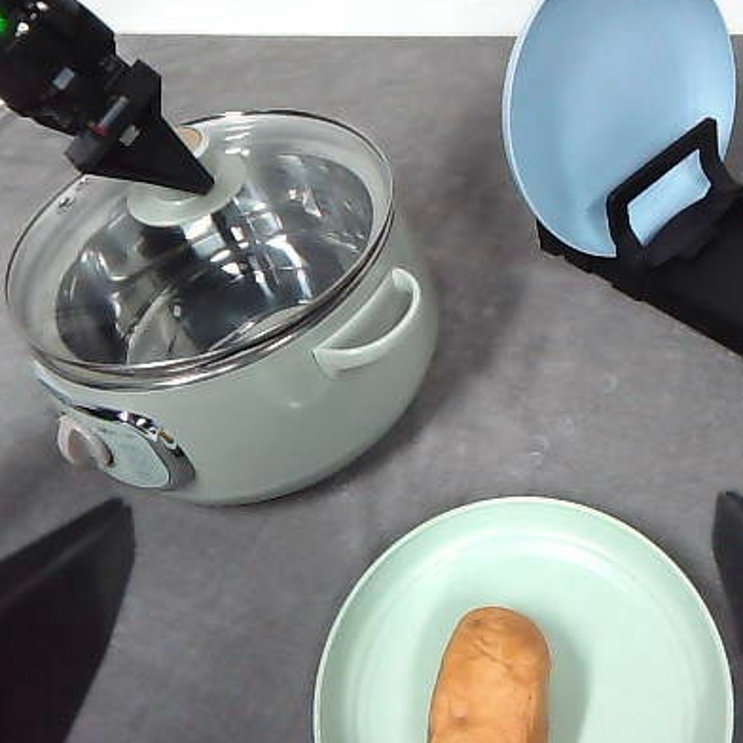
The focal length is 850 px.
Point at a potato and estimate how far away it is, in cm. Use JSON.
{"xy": [489, 690], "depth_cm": 38.4}
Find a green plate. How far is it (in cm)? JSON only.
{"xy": [634, 624], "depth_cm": 43.6}
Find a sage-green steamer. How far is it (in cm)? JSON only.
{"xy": [294, 398], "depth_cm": 46.6}
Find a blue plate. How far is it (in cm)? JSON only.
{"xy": [622, 74], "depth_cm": 59.4}
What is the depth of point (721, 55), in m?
0.605
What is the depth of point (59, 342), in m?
0.511
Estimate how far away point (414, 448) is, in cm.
55.0
